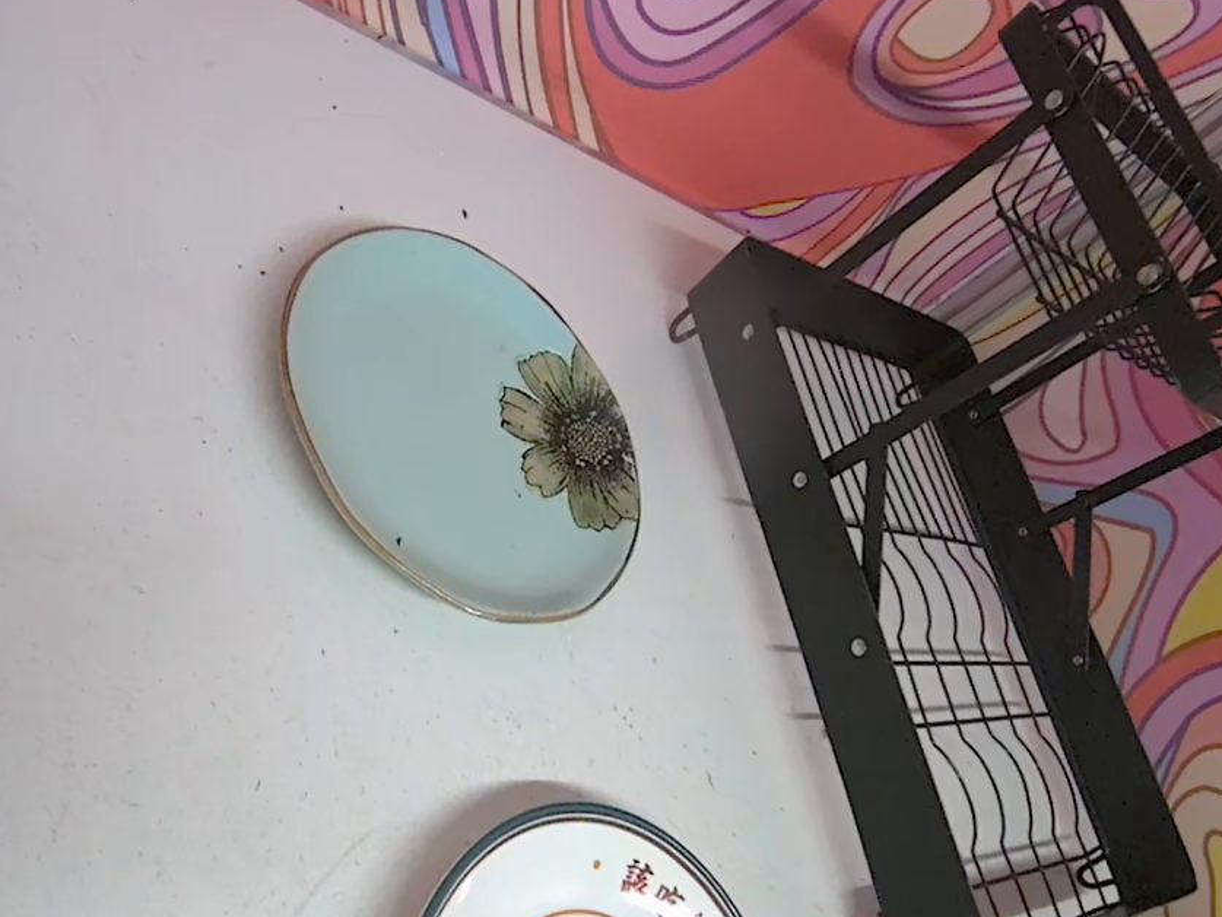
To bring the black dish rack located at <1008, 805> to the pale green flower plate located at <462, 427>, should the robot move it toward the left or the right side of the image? left
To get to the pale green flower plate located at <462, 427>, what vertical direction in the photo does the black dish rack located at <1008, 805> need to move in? up
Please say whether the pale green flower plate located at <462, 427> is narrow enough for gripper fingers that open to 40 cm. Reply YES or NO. YES
